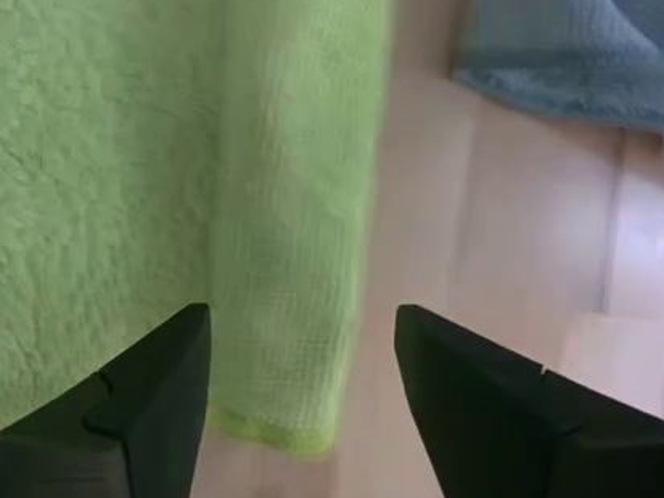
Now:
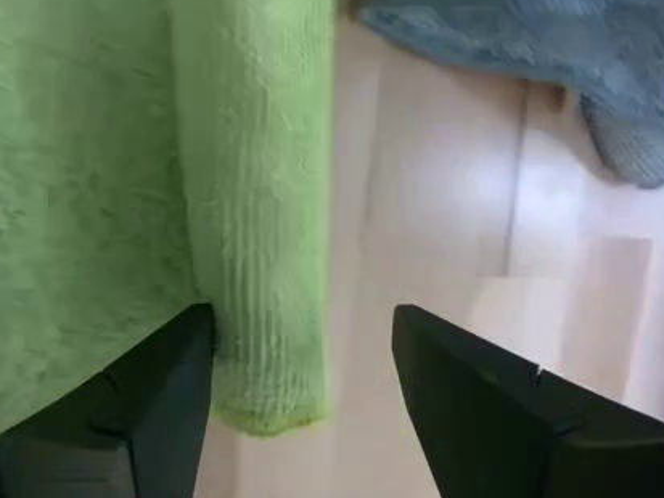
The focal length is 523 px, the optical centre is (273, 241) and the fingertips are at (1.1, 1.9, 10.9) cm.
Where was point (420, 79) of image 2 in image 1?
[516, 129]
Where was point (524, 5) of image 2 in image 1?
[605, 65]
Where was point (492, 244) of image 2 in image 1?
[587, 284]
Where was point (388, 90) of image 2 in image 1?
[483, 139]
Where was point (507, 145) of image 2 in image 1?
[602, 186]
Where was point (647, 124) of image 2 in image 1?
out of view
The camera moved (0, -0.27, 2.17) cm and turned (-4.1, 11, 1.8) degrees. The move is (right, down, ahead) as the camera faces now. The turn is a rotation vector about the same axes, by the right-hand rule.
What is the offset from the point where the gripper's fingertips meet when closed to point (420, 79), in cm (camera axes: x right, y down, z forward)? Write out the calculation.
Same point in image 1: (516, 129)
Lens distortion: small, but the shift is too small to rely on once the turn is undone
Depth by eye ≈ 13.8 cm
Right of the camera = (x - centre x) · depth / focal length = (420 - 273) · 13.8 / 523 = 3.9 cm
Down from the camera = (y - centre y) · depth / focal length = (79 - 241) · 13.8 / 523 = -4.3 cm
Offset = (right, down, depth) - fingertips = (3.9, -4.3, 13.8) - (1.1, 1.9, 10.9) = (2.8, -6.2, 2.9) cm
Between the fingers? no
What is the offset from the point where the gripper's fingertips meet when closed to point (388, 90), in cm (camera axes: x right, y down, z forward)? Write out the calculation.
Same point in image 1: (483, 139)
Lens distortion: small, but the shift is too small to rely on once the turn is undone
Depth by eye ≈ 13.4 cm
Right of the camera = (x - centre x) · depth / focal length = (388 - 273) · 13.4 / 523 = 2.9 cm
Down from the camera = (y - centre y) · depth / focal length = (90 - 241) · 13.4 / 523 = -3.9 cm
Offset = (right, down, depth) - fingertips = (2.9, -3.9, 13.4) - (1.1, 1.9, 10.9) = (1.8, -5.8, 2.5) cm
Between the fingers? no
